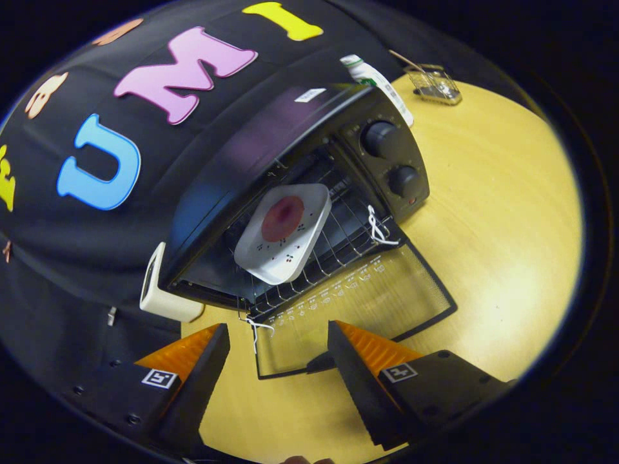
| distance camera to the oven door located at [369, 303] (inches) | 10 |
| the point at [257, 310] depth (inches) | 11 |
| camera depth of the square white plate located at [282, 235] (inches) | 11 |
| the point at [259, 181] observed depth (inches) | 6 |
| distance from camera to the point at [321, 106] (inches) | 6 |
